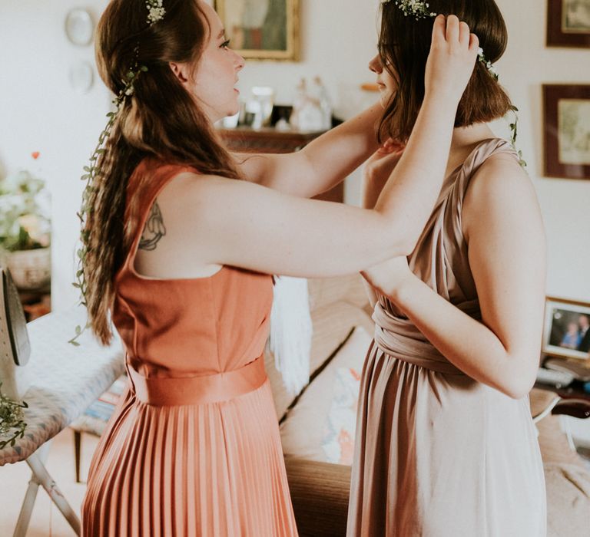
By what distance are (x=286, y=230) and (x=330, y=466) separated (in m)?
1.27

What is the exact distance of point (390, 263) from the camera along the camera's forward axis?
3.53 ft

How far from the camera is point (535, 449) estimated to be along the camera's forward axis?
1.26 m

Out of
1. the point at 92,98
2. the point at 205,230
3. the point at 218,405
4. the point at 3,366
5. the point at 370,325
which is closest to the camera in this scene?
the point at 205,230

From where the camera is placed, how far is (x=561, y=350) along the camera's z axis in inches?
145

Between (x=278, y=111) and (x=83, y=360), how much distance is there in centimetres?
238

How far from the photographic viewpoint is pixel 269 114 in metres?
4.12

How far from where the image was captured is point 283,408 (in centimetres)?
246

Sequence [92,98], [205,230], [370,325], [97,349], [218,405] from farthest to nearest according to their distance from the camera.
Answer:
[92,98] > [370,325] > [97,349] > [218,405] > [205,230]

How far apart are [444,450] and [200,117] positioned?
736 millimetres

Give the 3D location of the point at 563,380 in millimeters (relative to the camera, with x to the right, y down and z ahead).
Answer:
(1338, 557, 3273)

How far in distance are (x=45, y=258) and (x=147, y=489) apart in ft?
13.5

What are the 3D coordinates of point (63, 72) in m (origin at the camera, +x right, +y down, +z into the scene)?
(-1.64, -1.39, 4.65)

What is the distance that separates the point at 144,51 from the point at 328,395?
1.73 meters

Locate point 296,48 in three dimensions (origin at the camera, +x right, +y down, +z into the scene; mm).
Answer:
(7, -1368, 4082)

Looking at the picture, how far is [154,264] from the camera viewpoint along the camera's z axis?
1.03 metres

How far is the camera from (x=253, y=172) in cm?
150

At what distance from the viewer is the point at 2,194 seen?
464 cm

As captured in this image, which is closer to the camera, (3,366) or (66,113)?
(3,366)

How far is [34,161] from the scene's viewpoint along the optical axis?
4902 mm

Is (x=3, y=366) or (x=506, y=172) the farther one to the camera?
(x=3, y=366)

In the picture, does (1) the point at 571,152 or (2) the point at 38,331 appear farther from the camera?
(1) the point at 571,152

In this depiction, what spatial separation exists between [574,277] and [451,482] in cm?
278
